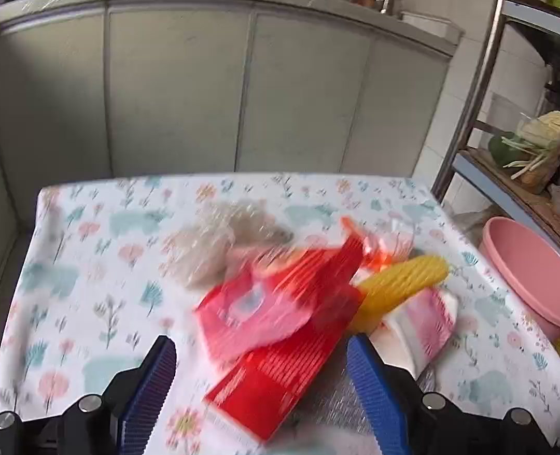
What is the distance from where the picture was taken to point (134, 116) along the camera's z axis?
808mm

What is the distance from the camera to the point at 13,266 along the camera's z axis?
726 mm

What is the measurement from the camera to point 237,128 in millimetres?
947

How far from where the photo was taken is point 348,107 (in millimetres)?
1019

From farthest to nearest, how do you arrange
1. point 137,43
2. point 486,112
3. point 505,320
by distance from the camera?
1. point 137,43
2. point 486,112
3. point 505,320

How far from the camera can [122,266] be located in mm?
247

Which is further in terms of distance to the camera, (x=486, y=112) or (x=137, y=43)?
(x=137, y=43)

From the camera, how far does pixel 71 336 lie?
0.602 feet

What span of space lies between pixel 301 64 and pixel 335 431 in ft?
3.09

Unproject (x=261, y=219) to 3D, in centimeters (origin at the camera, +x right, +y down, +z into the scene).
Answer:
(-1.6, -0.7, 28.2)

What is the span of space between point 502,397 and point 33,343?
14.83 inches

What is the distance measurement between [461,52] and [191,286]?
1.26 meters

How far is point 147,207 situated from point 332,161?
91.6 centimetres

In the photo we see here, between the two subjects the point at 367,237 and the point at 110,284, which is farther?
the point at 367,237

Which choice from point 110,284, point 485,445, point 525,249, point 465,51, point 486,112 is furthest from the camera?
point 465,51

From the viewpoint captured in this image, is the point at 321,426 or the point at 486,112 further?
the point at 486,112

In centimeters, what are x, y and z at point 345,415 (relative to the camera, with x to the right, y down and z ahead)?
(4.3, 11.6, 17.3)

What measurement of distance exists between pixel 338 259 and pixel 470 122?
64.2 cm

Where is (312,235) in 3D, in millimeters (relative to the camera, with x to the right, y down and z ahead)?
(34, 8, 325)

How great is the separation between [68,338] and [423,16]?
4.517 feet

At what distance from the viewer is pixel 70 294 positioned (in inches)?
8.30

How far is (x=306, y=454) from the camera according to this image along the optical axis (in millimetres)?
153

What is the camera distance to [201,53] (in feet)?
2.52
